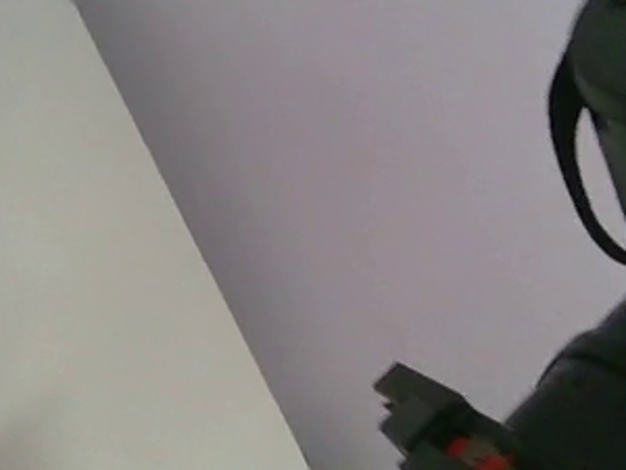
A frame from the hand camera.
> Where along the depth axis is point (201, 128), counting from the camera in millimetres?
About 741 millimeters.
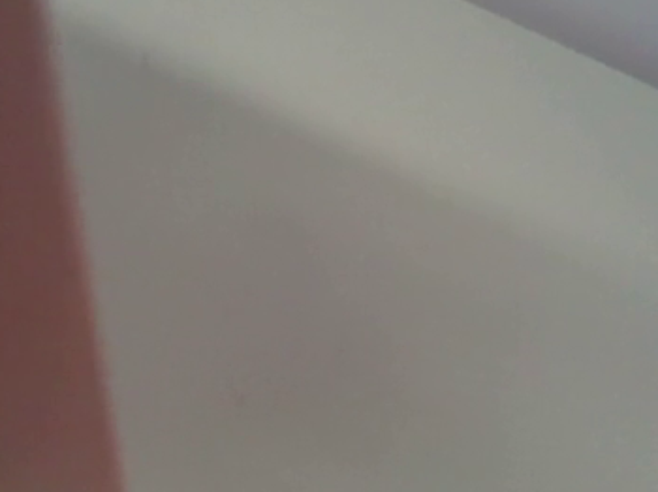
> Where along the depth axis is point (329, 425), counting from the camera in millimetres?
About 307 millimeters.
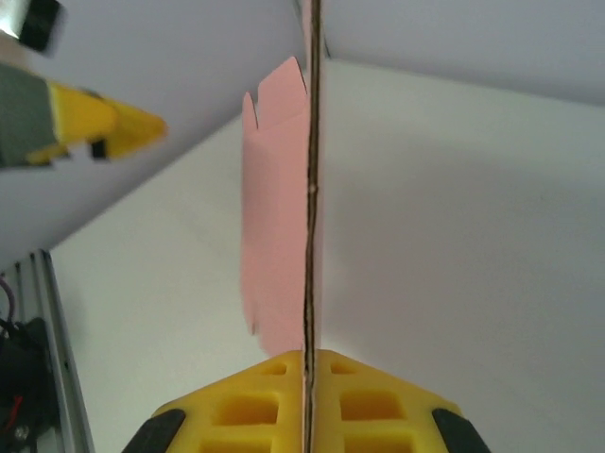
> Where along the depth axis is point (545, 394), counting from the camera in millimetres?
About 276 millimeters.
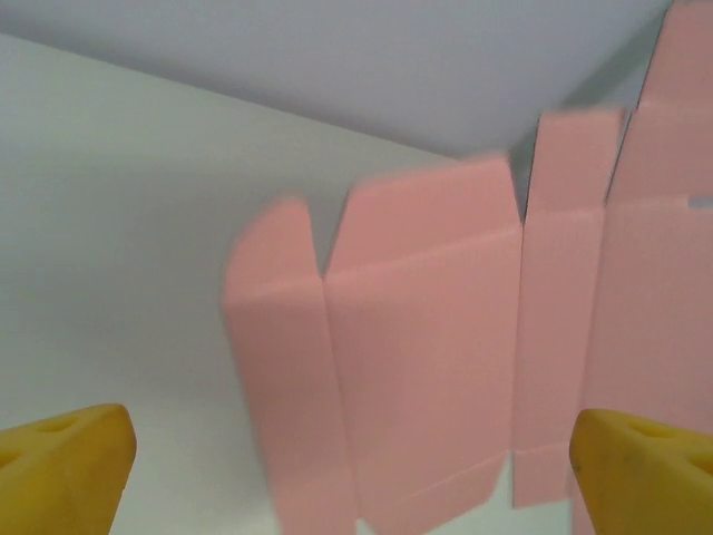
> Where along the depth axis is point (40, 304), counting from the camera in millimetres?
About 295 millimeters.
